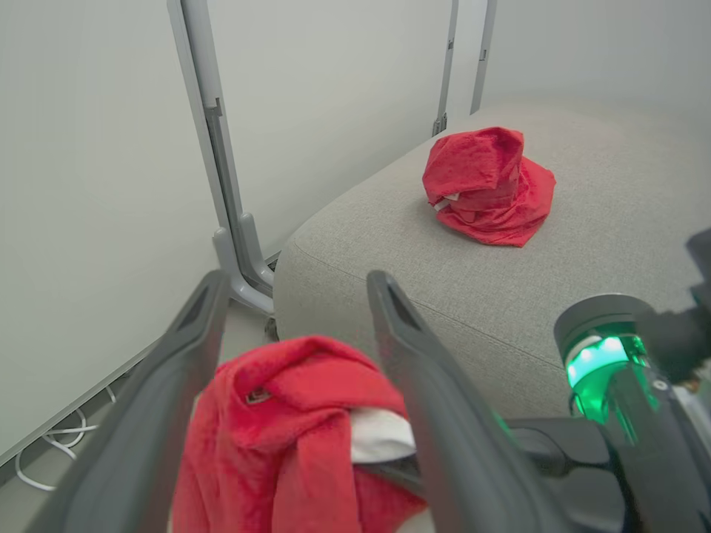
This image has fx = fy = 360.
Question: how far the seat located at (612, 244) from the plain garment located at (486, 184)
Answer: 7.4 inches

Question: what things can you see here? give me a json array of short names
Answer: ["crumpled red item on the seat", "red item with a white part near the bottom", "large grey seat", "white panels with grey frames", "white cable", "floor", "gripper fingers", "dark robot arm with a green light"]

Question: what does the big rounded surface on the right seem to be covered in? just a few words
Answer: some kind of woven fabric

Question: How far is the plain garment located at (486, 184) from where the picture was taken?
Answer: 17.5 inches

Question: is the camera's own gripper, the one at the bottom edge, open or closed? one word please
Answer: open

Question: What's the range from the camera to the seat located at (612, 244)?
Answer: 19.3 inches

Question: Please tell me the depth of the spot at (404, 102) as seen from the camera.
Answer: 49.8 inches

